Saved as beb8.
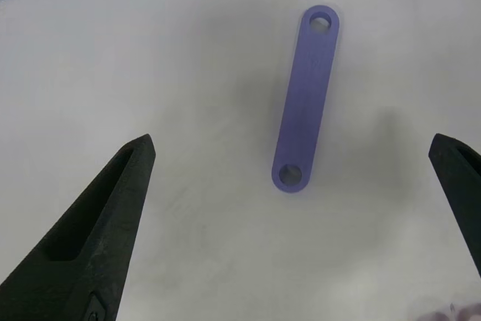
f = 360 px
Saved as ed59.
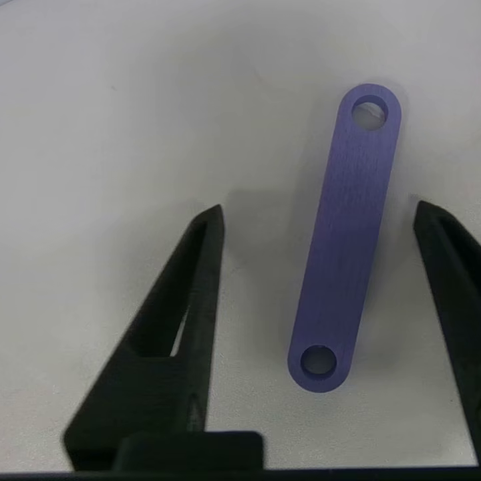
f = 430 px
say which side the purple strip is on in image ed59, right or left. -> right
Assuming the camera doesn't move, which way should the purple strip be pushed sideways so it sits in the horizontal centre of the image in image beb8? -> left
